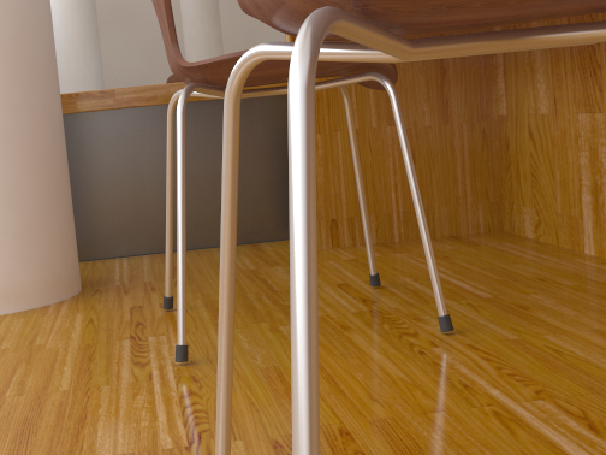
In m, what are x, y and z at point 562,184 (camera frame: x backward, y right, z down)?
(-2.13, 0.50, -0.08)

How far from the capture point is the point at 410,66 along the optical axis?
2411 mm

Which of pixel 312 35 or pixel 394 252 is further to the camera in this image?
pixel 394 252

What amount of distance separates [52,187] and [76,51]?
7.08 metres

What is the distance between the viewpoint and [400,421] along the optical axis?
1089 mm

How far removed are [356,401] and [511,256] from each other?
3.22ft

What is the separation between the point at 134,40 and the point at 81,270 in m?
11.1

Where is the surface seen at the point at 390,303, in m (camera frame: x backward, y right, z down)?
(-1.71, 0.14, 0.12)

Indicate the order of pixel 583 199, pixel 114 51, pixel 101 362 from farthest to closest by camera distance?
pixel 114 51 > pixel 583 199 > pixel 101 362

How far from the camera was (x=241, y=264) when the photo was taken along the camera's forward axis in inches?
90.4

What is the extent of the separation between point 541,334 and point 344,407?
1.26 feet

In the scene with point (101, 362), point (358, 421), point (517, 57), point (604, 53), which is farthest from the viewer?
point (517, 57)

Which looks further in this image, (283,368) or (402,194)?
(402,194)

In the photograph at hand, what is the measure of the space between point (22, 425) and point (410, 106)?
145 centimetres

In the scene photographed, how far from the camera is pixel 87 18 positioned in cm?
882

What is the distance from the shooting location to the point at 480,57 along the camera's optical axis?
2437mm

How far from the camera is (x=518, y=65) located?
228 centimetres

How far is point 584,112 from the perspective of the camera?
1989 mm

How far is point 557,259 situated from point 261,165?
0.86 meters

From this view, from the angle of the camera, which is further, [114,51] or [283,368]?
[114,51]

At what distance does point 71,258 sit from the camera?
205 cm

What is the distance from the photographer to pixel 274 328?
1.60m

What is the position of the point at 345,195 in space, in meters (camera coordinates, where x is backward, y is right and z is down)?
(-2.42, 0.09, -0.07)
